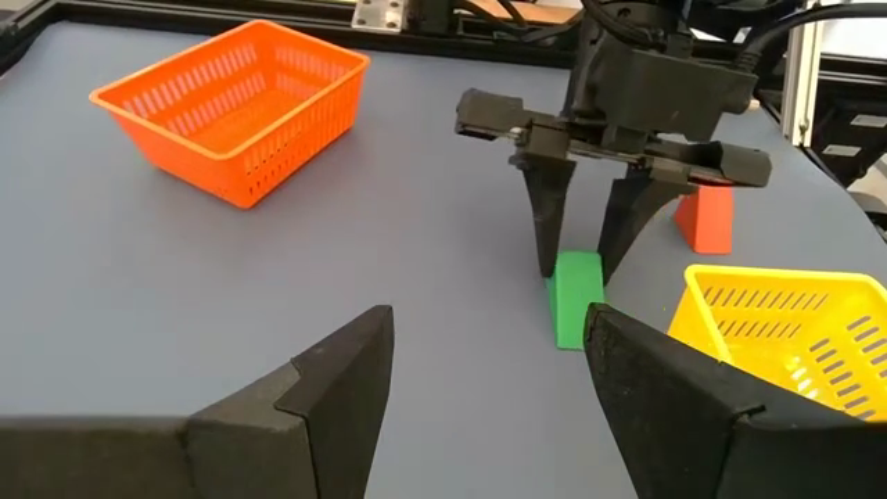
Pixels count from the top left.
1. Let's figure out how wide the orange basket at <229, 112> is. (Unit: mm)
151 mm
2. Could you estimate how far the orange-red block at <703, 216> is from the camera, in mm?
319 mm
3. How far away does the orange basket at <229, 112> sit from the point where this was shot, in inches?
14.3 in
